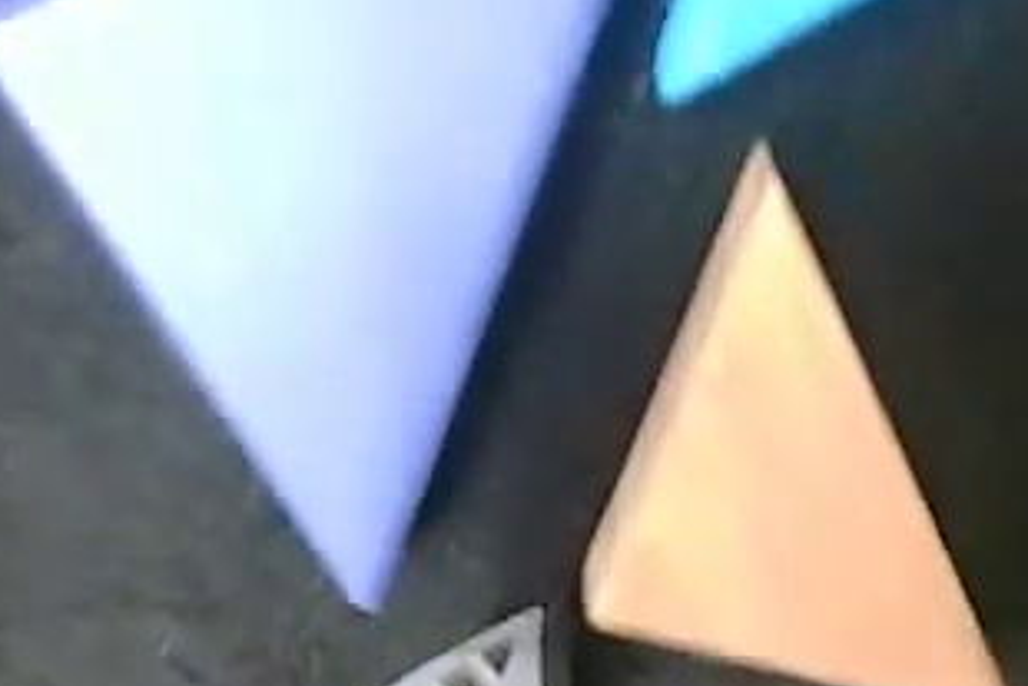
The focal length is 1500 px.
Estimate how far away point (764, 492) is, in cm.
10.7
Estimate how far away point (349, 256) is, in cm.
9.1
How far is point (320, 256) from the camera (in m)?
0.091
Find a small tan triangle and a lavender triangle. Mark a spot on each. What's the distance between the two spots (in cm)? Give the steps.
Small tan triangle: pixel (767, 482), depth ≈ 10.7 cm
Lavender triangle: pixel (339, 147), depth ≈ 8.8 cm
Difference in the image plane ≈ 3.3 cm
Depth difference = 10.7 - 8.8 = 1.9 cm
Straight-line distance = √(difference in the image plane² + depth difference²) = √(3.3² + 1.9²) = 3.8 cm
